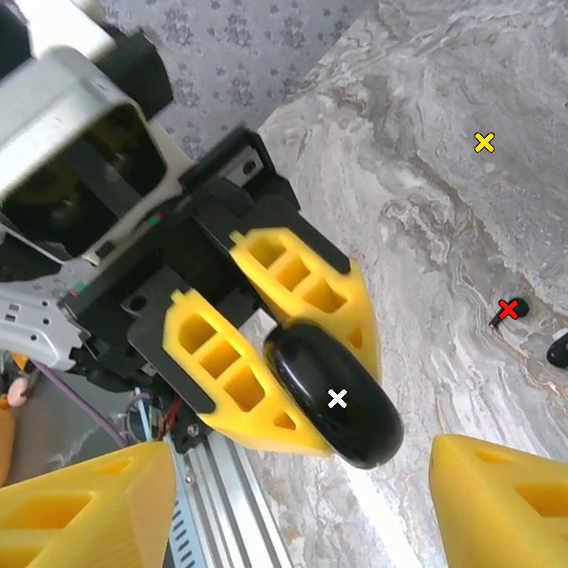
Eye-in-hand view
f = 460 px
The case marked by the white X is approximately nineteen millimetres in width.
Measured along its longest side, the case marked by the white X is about forty-five millimetres.
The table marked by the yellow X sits four hundred forty-six millimetres from the camera.
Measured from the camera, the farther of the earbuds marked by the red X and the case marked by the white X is the earbuds.
